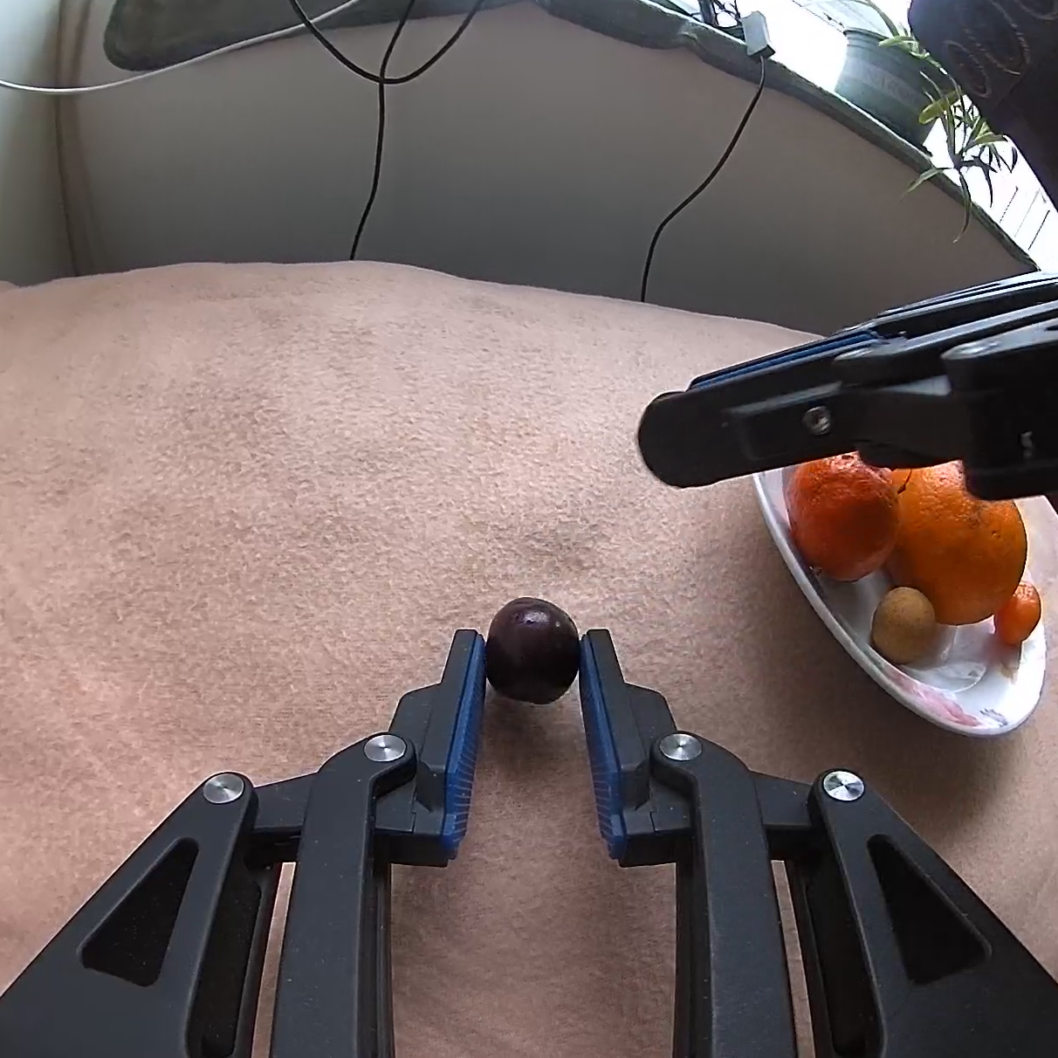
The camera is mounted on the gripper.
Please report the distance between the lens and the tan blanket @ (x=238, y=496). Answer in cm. Its depth is about 14.5 cm.
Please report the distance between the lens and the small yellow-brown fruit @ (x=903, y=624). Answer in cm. Its depth is about 14.9 cm.
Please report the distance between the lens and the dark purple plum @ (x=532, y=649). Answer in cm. Its depth is about 11.2 cm.
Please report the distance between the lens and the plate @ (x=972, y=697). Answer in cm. Its depth is about 13.5 cm.
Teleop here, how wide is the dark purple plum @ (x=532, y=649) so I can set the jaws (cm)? Just about 2.1 cm.
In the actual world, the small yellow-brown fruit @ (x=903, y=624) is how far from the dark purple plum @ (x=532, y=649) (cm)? About 13.2 cm.
